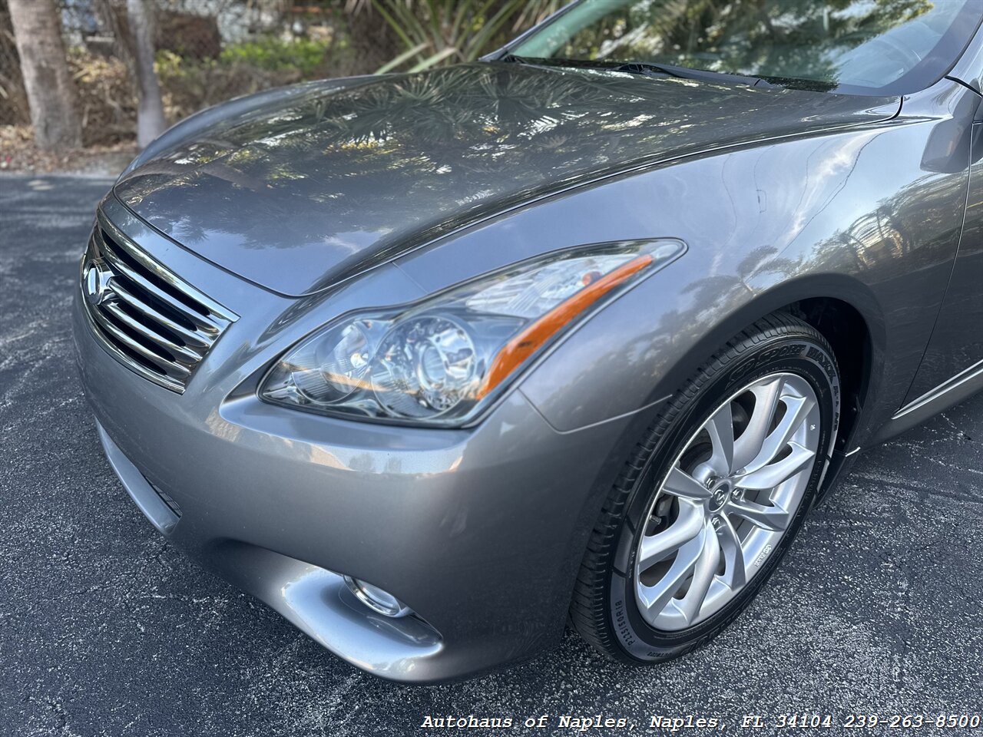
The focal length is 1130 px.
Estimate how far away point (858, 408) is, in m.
2.089
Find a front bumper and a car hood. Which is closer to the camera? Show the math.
Front bumper: at (360, 509), depth ≈ 159.0 cm
Car hood: at (434, 157), depth ≈ 203.4 cm
Depths: 159.0 < 203.4
Closer to the camera: front bumper
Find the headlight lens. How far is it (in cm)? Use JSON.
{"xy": [455, 339], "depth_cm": 161.2}
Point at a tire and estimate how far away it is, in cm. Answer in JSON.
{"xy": [729, 510], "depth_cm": 196.8}
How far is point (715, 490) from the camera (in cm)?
190.8
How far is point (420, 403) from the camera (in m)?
1.599
